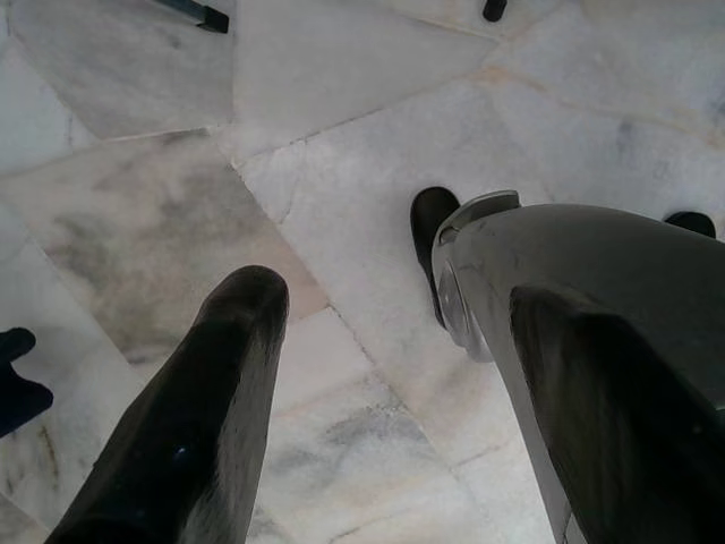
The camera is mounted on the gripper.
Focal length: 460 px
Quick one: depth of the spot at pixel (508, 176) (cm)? 59.6 centimetres.
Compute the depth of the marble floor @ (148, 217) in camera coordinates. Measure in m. 0.638 metres.
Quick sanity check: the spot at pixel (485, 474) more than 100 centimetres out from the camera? Nope.
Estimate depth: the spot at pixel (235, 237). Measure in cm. 63.3 centimetres.
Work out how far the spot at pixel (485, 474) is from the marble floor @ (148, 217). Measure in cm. 60.5 centimetres.
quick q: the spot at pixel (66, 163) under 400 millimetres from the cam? Nope.
